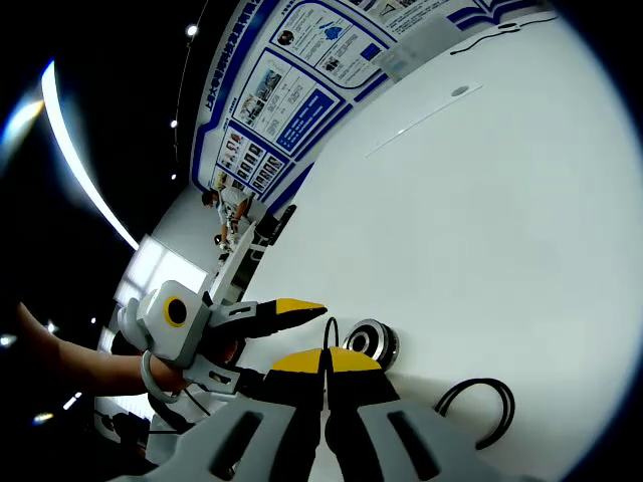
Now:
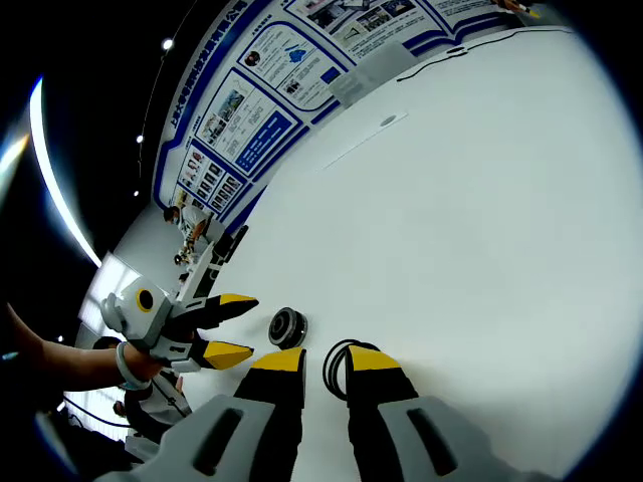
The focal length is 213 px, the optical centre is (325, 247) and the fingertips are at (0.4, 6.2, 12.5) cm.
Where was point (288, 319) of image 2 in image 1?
[377, 337]
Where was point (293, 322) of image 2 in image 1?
[383, 341]
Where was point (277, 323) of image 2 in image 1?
[358, 341]
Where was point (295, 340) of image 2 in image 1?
[386, 362]
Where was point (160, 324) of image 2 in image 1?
[196, 340]
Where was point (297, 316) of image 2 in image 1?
[388, 333]
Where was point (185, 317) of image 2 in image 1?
[229, 326]
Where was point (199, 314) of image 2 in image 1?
[248, 323]
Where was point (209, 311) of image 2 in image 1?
[261, 319]
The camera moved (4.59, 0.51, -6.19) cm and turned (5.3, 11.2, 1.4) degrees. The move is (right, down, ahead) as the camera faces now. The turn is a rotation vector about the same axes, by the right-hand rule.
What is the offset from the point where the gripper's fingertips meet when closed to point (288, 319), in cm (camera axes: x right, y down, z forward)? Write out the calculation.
Match in image 1: (377, 337)
Lens distortion: too large to triangulate
Estimated depth ≈ 19.5 cm
Right of the camera ≈ -3.5 cm
Down from the camera ≈ 6.9 cm
From the fingertips = (right, down, depth) - fingertips = (-3.5, 6.9, 19.5) - (0.4, 6.2, 12.5) = (-3.9, 0.7, 7.0) cm
Is that point where the fingertips would close? no
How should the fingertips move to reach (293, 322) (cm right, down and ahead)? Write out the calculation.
Match in image 1: (383, 341)
Lens distortion: too large to triangulate
Estimated depth ≈ 18.9 cm
Right of the camera ≈ -3.0 cm
Down from the camera ≈ 7.0 cm
From the fingertips = (right, down, depth) - fingertips = (-3.0, 7.0, 18.9) - (0.4, 6.2, 12.5) = (-3.4, 0.8, 6.4) cm
Is that point where the fingertips would close? no
